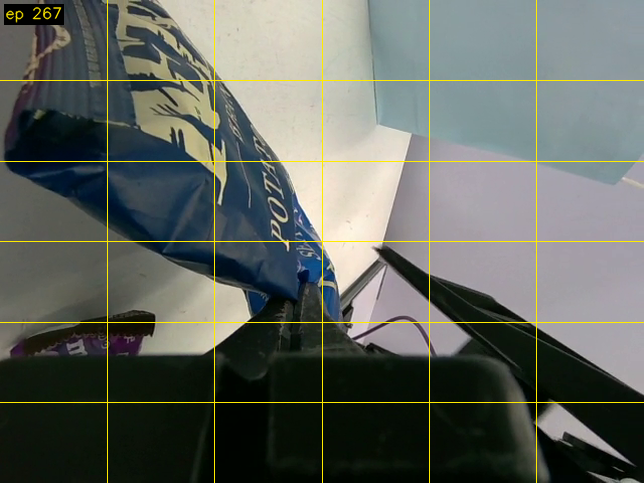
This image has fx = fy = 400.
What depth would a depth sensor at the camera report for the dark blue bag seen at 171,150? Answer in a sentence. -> The photo places the dark blue bag seen at 171,150 at a depth of 0.083 m.
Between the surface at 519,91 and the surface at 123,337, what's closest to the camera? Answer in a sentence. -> Of the surface at 519,91 and the surface at 123,337, the lower depth value goes to the surface at 123,337.
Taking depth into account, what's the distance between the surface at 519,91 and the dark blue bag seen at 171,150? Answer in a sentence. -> The distance of the surface at 519,91 from the dark blue bag seen at 171,150 is about 0.383 m.
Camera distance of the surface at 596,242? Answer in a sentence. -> From the viewpoint of this photo, the surface at 596,242 is 0.676 m away.
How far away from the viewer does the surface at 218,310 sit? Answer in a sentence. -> The z-distance from the camera to the surface at 218,310 is 0.329 m.
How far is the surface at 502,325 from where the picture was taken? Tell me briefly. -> The surface at 502,325 is at a depth of 0.148 m.
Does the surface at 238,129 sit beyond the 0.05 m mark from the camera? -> Yes.
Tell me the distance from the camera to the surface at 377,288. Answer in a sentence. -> From the lens, the surface at 377,288 is about 0.905 m away.
